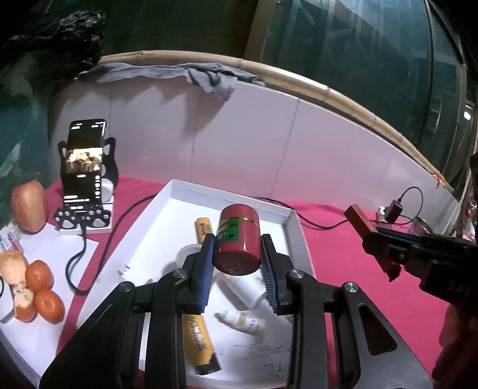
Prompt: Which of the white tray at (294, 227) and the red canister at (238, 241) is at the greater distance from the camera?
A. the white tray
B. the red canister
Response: A

